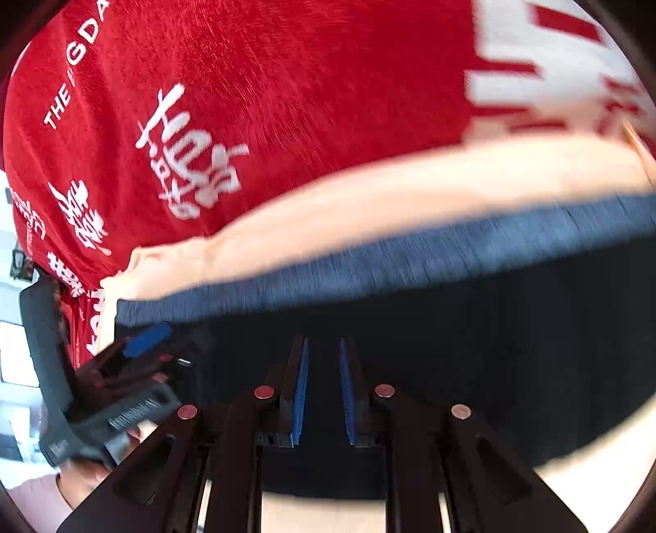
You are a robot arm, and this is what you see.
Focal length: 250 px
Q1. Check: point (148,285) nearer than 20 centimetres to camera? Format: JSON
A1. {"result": false}

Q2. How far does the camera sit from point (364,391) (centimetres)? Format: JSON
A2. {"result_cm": 7.9}

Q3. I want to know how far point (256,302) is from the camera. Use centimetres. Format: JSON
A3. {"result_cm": 22.0}

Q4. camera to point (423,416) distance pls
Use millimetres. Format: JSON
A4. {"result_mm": 66}

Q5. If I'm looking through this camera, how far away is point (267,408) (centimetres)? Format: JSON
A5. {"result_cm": 7.5}

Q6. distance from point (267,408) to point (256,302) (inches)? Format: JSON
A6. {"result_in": 6.0}

